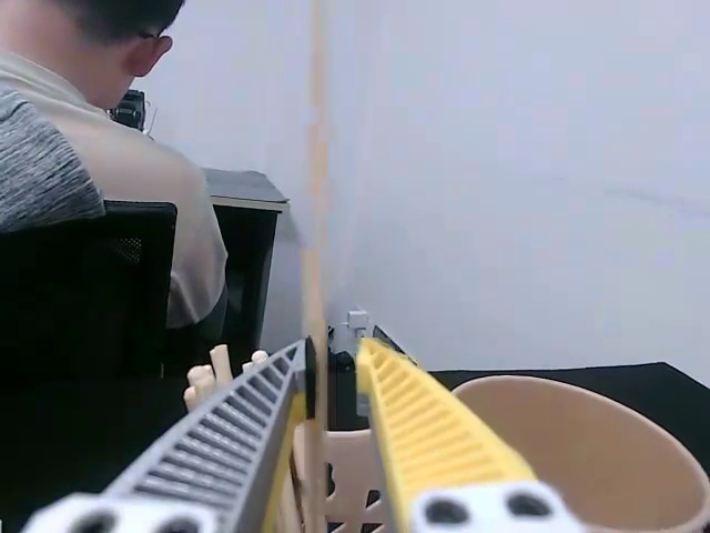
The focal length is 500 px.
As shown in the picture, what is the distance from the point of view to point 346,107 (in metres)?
1.57

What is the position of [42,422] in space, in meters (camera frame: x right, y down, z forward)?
(-0.238, 0.129, 0.402)

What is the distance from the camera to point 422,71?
4.110 ft

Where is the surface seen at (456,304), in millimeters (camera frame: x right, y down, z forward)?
(254, 100, 1129)

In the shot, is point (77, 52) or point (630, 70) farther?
point (630, 70)

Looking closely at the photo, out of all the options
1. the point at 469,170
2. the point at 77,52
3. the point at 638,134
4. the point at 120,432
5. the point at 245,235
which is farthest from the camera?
the point at 245,235

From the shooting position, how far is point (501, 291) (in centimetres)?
100.7

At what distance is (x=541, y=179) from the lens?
92.9 centimetres

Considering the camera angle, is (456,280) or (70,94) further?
(456,280)

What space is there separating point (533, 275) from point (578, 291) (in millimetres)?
97

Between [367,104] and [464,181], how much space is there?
495 millimetres

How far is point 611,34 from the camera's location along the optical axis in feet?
2.70

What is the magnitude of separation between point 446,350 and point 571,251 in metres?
0.40

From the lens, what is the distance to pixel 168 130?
1.63 m

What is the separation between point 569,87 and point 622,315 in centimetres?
40.3

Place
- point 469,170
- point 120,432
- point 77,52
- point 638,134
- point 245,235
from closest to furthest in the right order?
point 120,432 → point 77,52 → point 638,134 → point 469,170 → point 245,235

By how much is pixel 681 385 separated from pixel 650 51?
494mm

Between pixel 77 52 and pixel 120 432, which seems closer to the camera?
pixel 120 432

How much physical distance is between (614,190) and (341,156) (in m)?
0.93

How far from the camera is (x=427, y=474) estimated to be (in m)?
0.08

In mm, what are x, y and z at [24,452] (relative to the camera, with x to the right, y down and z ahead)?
(-232, 140, 368)

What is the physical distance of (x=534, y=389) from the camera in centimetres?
18.1

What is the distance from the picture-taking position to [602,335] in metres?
0.82
